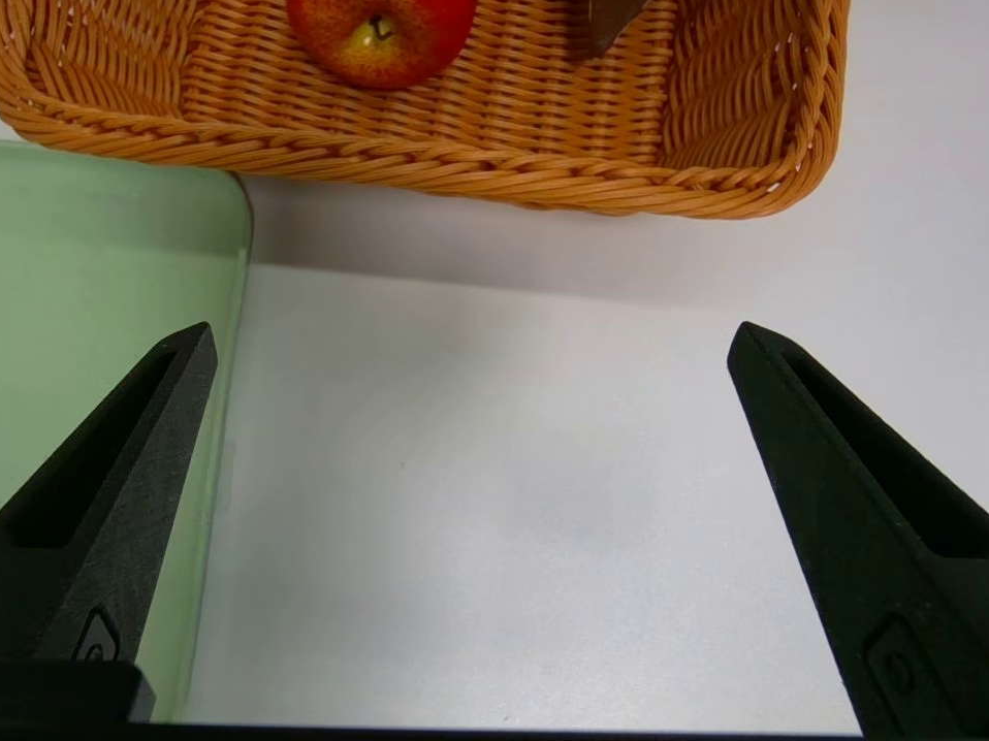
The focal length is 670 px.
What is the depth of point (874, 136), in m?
0.316
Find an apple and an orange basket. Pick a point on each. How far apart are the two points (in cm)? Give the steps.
Apple: at (381, 40), depth ≈ 26.7 cm
Orange basket: at (683, 125), depth ≈ 29.2 cm
Gap in the image plane ≈ 13.3 cm
Depth gap = 29.2 − 26.7 = 2.5 cm
Total distance = √(gap in the image plane² + depth gap²) = √(13.3² + 2.5²) = 13.5 cm
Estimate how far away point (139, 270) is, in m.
0.311
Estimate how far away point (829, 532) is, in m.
0.087
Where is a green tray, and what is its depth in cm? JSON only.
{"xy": [37, 257], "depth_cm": 31.4}
